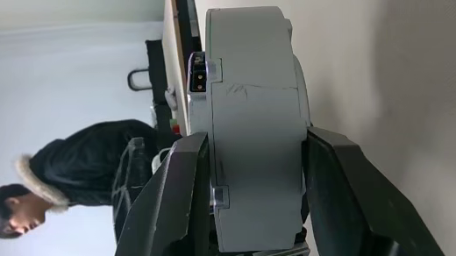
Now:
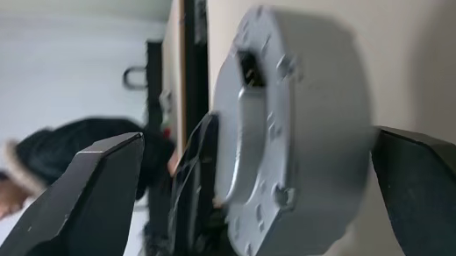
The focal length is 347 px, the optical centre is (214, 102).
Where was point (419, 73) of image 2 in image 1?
[377, 41]
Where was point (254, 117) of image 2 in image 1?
moved
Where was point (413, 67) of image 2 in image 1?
[371, 35]
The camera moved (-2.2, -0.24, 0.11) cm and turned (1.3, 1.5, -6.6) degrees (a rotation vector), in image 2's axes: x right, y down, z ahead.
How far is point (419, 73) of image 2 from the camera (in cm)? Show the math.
Same point in image 1: (377, 41)
Lens distortion: small
Corrected for the turn = (377, 41) rotated by (-1.3, -1.5, 6.6) degrees = (371, 68)
Disparity in x = 371 − 419 = -48 px
Pixels from centre = 371 − 214 = 157 px
Depth = (focal length × move right − pixels from centre × move ahead) / disparity = (347 × (-2.2) − 157 × 0.11) / (-48) = (-763.4 − 17.27) / (-48) = -780.67 / (-48) = 16.3 cm
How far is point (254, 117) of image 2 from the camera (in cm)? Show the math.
Same point in image 1: it moved, so can't triangulate
Depth ≈ 10.2 cm
